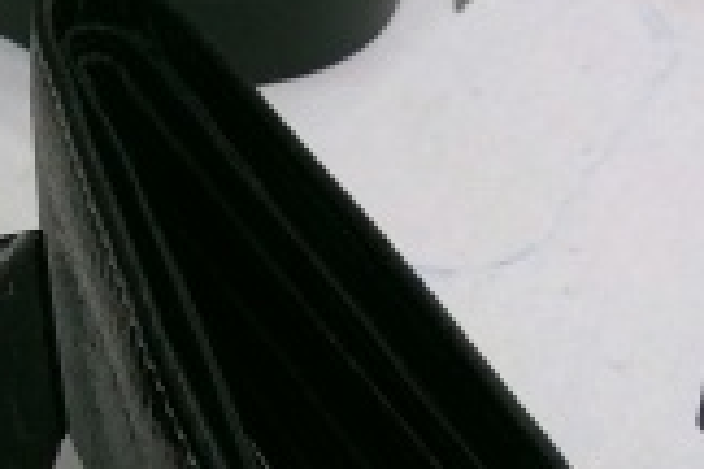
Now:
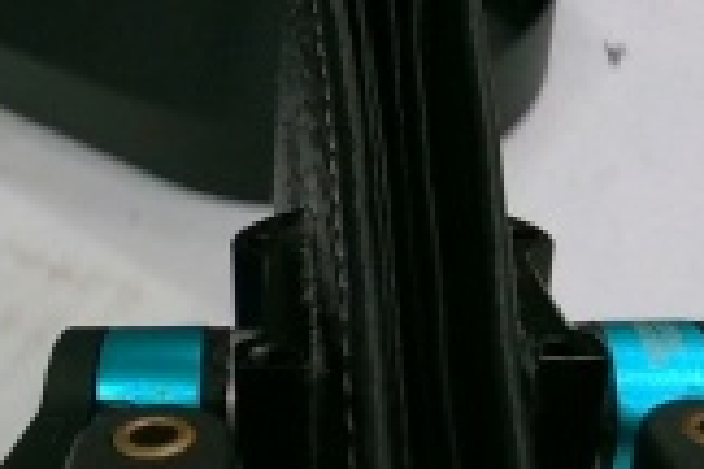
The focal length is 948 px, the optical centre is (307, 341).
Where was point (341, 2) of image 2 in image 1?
moved
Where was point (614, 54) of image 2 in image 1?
[460, 3]
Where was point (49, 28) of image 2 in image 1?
out of view
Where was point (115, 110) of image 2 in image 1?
out of view
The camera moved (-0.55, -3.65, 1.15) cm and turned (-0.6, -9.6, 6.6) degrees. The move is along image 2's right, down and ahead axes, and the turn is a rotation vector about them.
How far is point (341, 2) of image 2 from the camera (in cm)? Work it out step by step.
Same point in image 1: it moved, so can't triangulate
Depth ~ 9.2 cm
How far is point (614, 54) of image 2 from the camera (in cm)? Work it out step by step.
Same point in image 1: (460, 3)
Lens distortion: small
With the camera's turn undone = (460, 3) rotated by (0.6, 9.6, -6.6) degrees = (587, -47)
Parallax in y = -47 - 54 = -101 px
Pixels from centre = -47 - 341 = -388 px
Depth = (focal length * move down - pixels from centre * move ahead) / parallax = (948 * (-3.65) - (-388) * 1.15) / (-101) = (-3460.2 - (-446.2)) / (-101) = -3014 / (-101) = 29.8 cm
